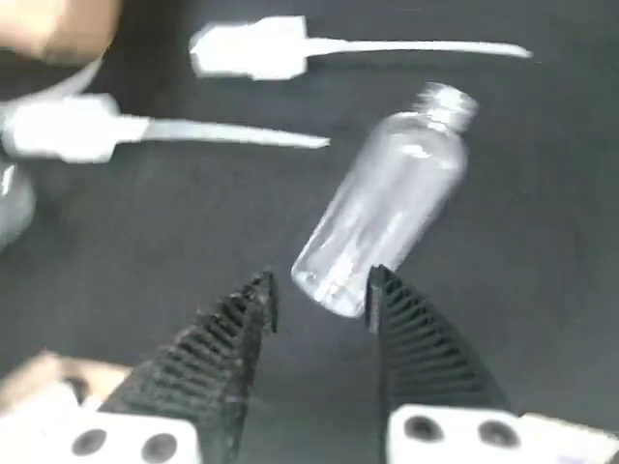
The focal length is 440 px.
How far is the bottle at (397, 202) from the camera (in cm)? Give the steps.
Real span ~ 4.2 cm
Edges: (351, 170), (427, 223)
Apparent span = sqrt((427 - 351)**2 + (223 - 170)**2) = 93 px
Depth = focal length * real span / apparent span = 440 * 4.2 / 93 = 19.9 cm
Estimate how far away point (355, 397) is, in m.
0.264
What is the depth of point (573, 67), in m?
0.215
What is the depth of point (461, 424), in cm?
7.7
